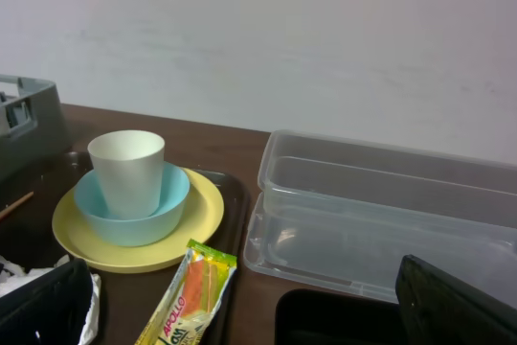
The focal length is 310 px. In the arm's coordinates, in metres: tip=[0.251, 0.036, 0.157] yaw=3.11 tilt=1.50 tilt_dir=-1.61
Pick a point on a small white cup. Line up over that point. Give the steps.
Small white cup: at (126, 151)
Spot straight below the gripper: below the picture
Offset right in the picture ≈ -0.119 m
Offset up in the picture ≈ 0.240 m
Picture right, in the arm's axes = (cos(yaw), sin(yaw)) = (cos(3.11), sin(3.11)) = (-1.000, 0.032)
Picture up, in the arm's axes = (-sin(yaw), cos(yaw)) = (-0.032, -1.000)
Move = offset right × picture right + offset up × picture up = -0.119 × (-1.000, 0.032) + 0.240 × (-0.032, -1.000) = (0.111, -0.244) m
Target = tip + move = (0.251, 0.036) + (0.111, -0.244) = (0.362, -0.208) m
Distance to move = √(0.111² + (-0.244)²) = 0.268 m
Lined up already (within 0.02 m)? 0.268 ≥ 0.02, so no
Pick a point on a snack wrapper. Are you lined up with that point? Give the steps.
Snack wrapper: at (188, 307)
Spot straight below the gripper: below the picture
Offset right in the picture ≈ -0.032 m
Offset up in the picture ≈ 0.101 m
Picture right, in the arm's axes = (cos(yaw), sin(yaw)) = (cos(3.11), sin(3.11)) = (-1.000, 0.032)
Picture up, in the arm's axes = (-sin(yaw), cos(yaw)) = (-0.032, -1.000)
Move = offset right × picture right + offset up × picture up = -0.032 × (-1.000, 0.032) + 0.101 × (-0.032, -1.000) = (0.029, -0.102) m
Target = tip + move = (0.251, 0.036) + (0.029, -0.102) = (0.280, -0.066) m
Distance to move = √(0.029² + (-0.102)²) = 0.106 m
Lined up (within 0.02 m)? 0.106 ≥ 0.02, so no
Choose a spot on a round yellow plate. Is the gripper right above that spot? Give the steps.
Round yellow plate: at (109, 258)
Spot straight below the gripper: below the picture
Offset right in the picture ≈ -0.118 m
Offset up in the picture ≈ 0.157 m
Picture right, in the arm's axes = (cos(yaw), sin(yaw)) = (cos(3.11), sin(3.11)) = (-1.000, 0.032)
Picture up, in the arm's axes = (-sin(yaw), cos(yaw)) = (-0.032, -1.000)
Move = offset right × picture right + offset up × picture up = -0.118 × (-1.000, 0.032) + 0.157 × (-0.032, -1.000) = (0.113, -0.161) m
Target = tip + move = (0.251, 0.036) + (0.113, -0.161) = (0.364, -0.125) m
Distance to move = √(0.113² + (-0.161)²) = 0.197 m
Lined up (within 0.02 m)? 0.197 ≥ 0.02, so no
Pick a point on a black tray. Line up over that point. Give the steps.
Black tray: at (20, 240)
Spot straight below the gripper: below the picture
Offset right in the picture ≈ -0.217 m
Offset up in the picture ≈ 0.176 m
Picture right, in the arm's axes = (cos(yaw), sin(yaw)) = (cos(3.11), sin(3.11)) = (-1.000, 0.032)
Picture up, in the arm's axes = (-sin(yaw), cos(yaw)) = (-0.032, -1.000)
Move = offset right × picture right + offset up × picture up = -0.217 × (-1.000, 0.032) + 0.176 × (-0.032, -1.000) = (0.211, -0.183) m
Target = tip + move = (0.251, 0.036) + (0.211, -0.183) = (0.462, -0.147) m
Distance to move = √(0.211² + (-0.183)²) = 0.279 m
Lined up already (within 0.02 m)? 0.279 ≥ 0.02, so no
